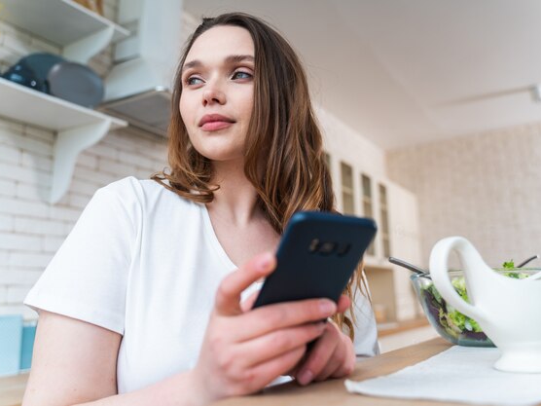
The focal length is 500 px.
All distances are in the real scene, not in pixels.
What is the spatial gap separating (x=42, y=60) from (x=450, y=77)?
304 cm

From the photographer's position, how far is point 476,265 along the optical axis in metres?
0.60

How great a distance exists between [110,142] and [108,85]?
267mm

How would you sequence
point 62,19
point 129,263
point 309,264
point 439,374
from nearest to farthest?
point 309,264
point 439,374
point 129,263
point 62,19

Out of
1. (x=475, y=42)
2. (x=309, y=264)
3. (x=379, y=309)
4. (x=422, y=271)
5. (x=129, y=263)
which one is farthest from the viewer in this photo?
(x=379, y=309)

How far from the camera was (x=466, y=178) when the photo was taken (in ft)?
17.4

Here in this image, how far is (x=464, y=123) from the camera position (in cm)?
497

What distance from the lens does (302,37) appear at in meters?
3.24

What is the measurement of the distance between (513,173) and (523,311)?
196 inches

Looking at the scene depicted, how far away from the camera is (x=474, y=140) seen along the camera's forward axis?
5288 millimetres

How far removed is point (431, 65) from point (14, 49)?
2825 millimetres

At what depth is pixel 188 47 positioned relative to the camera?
117 cm

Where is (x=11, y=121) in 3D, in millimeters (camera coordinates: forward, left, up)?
(1935, 1007, 317)

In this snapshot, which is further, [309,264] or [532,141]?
[532,141]

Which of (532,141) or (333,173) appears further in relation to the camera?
(532,141)

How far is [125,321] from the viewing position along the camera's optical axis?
790 mm

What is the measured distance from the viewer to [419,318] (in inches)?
183

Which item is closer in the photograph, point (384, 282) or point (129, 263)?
point (129, 263)

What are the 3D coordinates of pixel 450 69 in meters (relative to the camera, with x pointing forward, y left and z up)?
(3.75, -1.37, 1.01)

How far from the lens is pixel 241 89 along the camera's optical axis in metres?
0.98

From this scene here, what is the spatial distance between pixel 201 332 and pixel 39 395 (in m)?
0.25

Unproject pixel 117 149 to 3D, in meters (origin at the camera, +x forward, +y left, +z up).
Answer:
(2.37, 0.73, 0.25)

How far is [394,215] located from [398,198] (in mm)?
250
